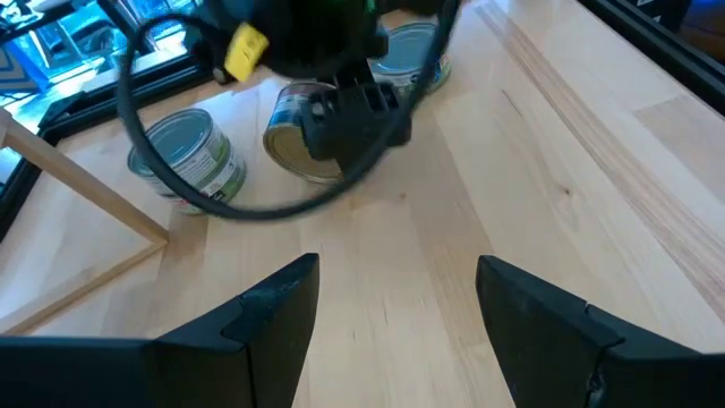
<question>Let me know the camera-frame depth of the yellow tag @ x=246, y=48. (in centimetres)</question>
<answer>It's 19.6 cm away.</answer>
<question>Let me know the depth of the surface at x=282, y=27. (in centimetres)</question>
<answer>It's 19.6 cm away.</answer>
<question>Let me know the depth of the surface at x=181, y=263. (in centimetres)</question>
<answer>It's 33.0 cm away.</answer>
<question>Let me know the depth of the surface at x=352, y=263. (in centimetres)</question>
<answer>It's 27.7 cm away.</answer>
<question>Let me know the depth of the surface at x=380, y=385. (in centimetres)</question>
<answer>It's 22.3 cm away.</answer>
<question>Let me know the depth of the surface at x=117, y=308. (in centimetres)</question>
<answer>It's 32.1 cm away.</answer>
